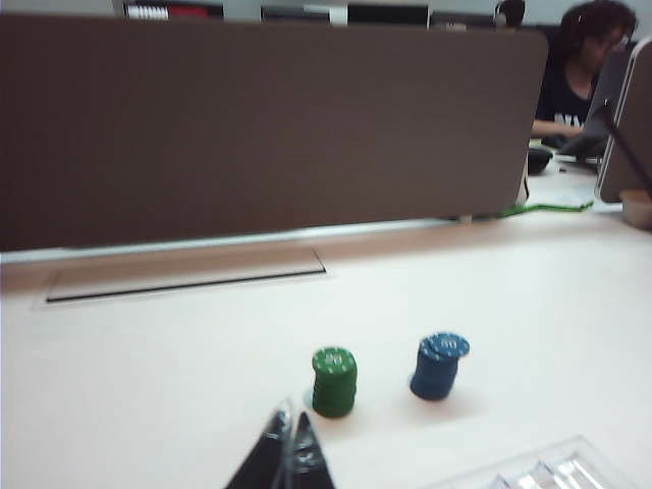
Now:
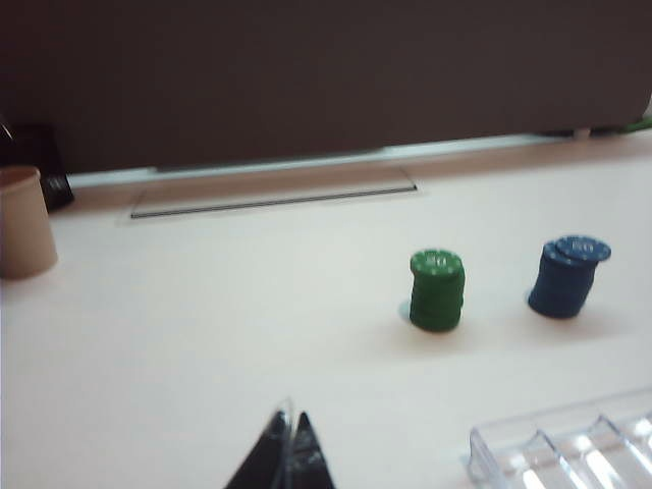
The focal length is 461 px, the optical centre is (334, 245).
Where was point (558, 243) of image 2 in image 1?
[431, 341]
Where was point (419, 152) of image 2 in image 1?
[329, 231]
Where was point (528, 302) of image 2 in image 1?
[410, 386]
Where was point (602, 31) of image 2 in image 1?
[477, 139]
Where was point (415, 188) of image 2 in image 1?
[324, 271]
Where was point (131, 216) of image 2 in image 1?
[47, 299]
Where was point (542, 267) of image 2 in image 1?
[419, 360]
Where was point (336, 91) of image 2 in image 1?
[254, 180]
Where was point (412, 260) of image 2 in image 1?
[313, 358]
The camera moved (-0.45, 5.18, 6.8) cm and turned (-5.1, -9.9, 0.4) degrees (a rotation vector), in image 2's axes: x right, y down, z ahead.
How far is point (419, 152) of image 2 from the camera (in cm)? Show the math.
Match in image 1: (329, 231)
Lens distortion: small
With the camera's turn undone = (329, 231) rotated by (5.1, 9.9, -0.4) degrees = (409, 189)
Parallax in y = 189 - 152 = 37 px
Pixels from centre = 189 - 245 = -56 px
Depth = (focal length × move down - pixels from centre × move ahead) / parallax = (461 × 5.18 - (-56) × 6.8) / 37 = (2387.98 - (-380.8)) / 37 = 2768.78 / 37 = 74.8 cm
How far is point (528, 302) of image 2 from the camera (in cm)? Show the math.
Match in image 1: (410, 386)
Lens distortion: small
With the camera's turn undone = (410, 386) rotated by (5.1, 9.9, -0.4) degrees = (493, 347)
Parallax in y = 347 - 302 = 45 px
Pixels from centre = 347 - 245 = 102 px
Depth = (focal length × move down - pixels from centre × move ahead) / parallax = (461 × 5.18 - 102 × 6.8) / 45 = (2387.98 - 693.6) / 45 = 1694.38 / 45 = 37.7 cm
